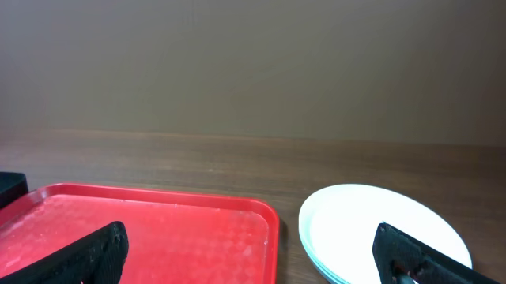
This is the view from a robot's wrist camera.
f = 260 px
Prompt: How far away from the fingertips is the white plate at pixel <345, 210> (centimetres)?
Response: 31.7 cm

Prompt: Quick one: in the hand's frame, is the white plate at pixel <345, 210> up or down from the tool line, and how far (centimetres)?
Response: 17.6 cm down

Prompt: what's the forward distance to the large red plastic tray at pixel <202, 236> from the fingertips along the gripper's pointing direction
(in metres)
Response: 0.184 m

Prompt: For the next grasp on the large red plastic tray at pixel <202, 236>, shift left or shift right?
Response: Left

